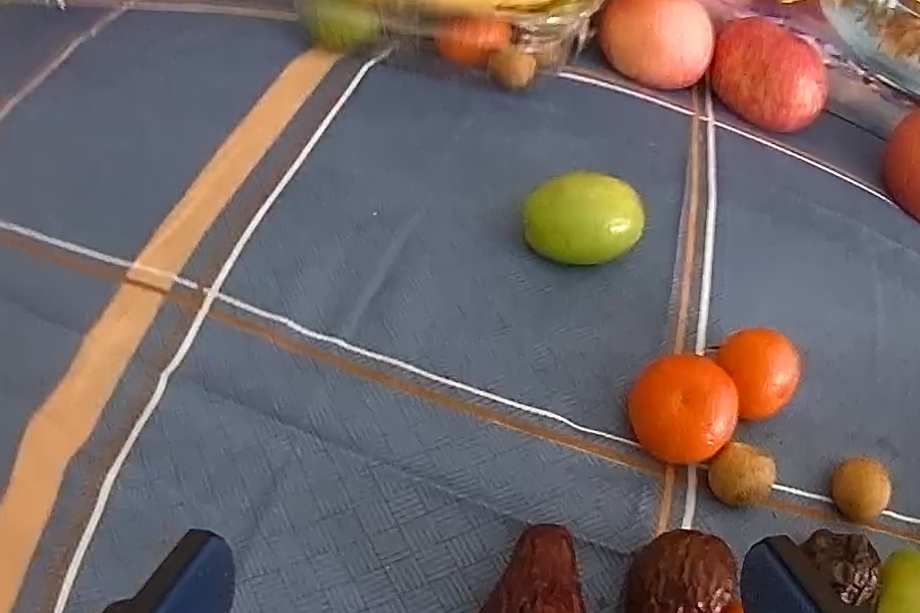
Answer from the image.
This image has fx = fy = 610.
<question>From the camera's view, can you rule out the small brown fruit @ column 860, row 485 being to the left of the green fruit @ column 579, row 215?
(a) yes (b) no</question>
<answer>a</answer>
<question>Which sits closer to the frame's right border: the tangerine @ column 683, row 400 or the small brown fruit @ column 860, row 485?
(a) the small brown fruit (b) the tangerine</question>
<answer>a</answer>
<question>If you stood behind the camera looking the way it points, which hand would be on the side of the tangerine @ column 683, row 400: right or left?
(a) right (b) left</question>
<answer>a</answer>
<question>If objects were handed over in order from the top of the image to the bottom, which of the tangerine @ column 683, row 400 or the green fruit @ column 579, row 215 would be handed over first?
(a) the green fruit (b) the tangerine</question>
<answer>a</answer>
<question>If this photo were rotated 180 degrees, which would then sit nearer the top edge, the green fruit @ column 579, row 215 or the small brown fruit @ column 860, row 485?
(a) the green fruit (b) the small brown fruit</question>
<answer>b</answer>
